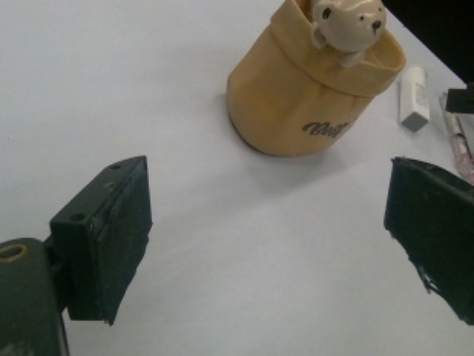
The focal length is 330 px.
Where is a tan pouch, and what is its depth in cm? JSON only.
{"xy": [298, 98], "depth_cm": 17.6}
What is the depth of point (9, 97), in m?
0.161
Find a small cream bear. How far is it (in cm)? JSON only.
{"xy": [348, 23], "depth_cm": 13.9}
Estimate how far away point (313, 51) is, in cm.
16.0
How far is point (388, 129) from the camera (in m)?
0.298
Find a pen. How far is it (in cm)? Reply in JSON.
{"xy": [464, 160], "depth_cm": 31.2}
